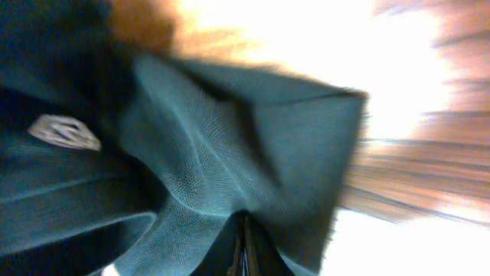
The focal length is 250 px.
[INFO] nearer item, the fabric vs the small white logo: The fabric
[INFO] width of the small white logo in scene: 0.016 meters
